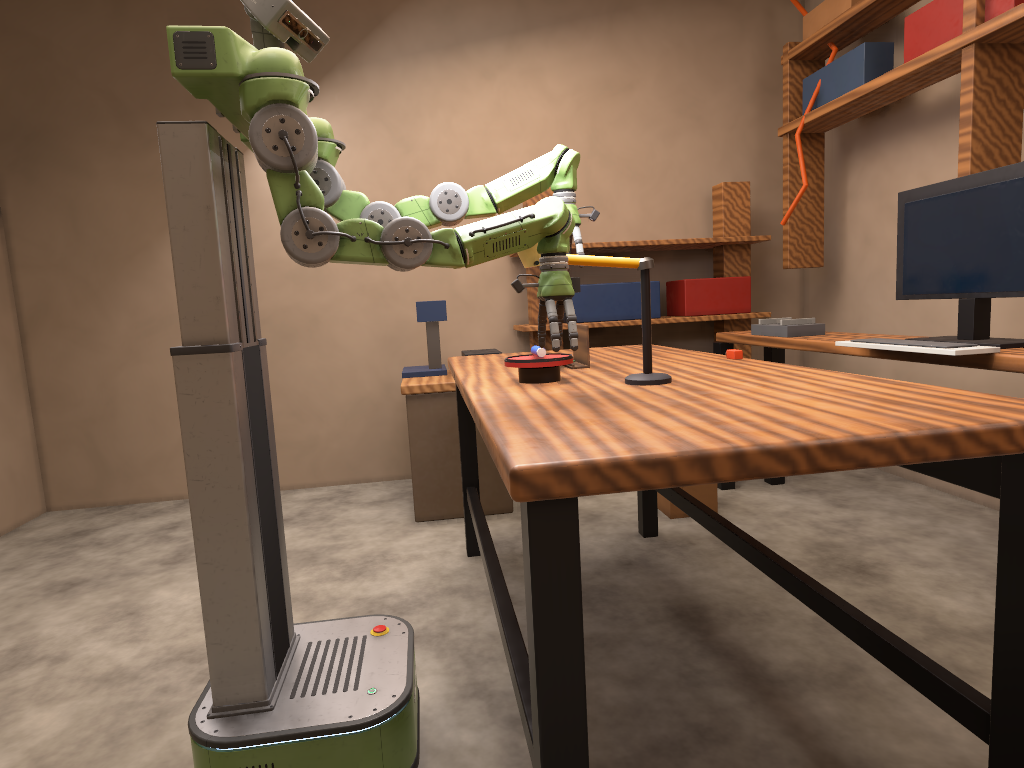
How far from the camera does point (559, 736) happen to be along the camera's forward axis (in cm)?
86.7

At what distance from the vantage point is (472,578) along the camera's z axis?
2.443 metres

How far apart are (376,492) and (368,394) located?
0.604 metres

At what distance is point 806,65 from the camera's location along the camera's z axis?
11.694 feet

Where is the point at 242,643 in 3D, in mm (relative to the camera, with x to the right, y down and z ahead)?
(-548, 528, 1268)

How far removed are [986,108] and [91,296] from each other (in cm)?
443.3

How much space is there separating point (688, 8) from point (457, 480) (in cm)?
320.5

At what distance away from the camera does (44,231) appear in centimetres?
348.8

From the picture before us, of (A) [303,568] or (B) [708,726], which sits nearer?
(B) [708,726]

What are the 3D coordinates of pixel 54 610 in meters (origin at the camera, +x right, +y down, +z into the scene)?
(-1.733, 0.858, 2.362)

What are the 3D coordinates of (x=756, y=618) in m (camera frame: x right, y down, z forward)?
(0.795, 0.762, 2.027)

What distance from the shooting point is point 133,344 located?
3622mm

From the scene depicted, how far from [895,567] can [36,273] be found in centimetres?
447.1

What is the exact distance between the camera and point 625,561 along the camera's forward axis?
8.280 feet

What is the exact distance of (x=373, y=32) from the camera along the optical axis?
142.29 inches

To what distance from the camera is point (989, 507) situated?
2897mm

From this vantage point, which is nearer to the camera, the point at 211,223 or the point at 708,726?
the point at 211,223

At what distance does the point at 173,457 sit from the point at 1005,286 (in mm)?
4020

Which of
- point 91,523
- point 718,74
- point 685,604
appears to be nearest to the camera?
point 685,604

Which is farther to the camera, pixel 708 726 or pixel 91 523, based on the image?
pixel 91 523

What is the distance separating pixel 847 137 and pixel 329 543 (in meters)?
3.648

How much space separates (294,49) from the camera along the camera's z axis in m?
1.286

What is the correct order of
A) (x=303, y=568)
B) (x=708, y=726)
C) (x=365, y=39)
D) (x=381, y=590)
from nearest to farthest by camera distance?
(x=708, y=726)
(x=381, y=590)
(x=303, y=568)
(x=365, y=39)
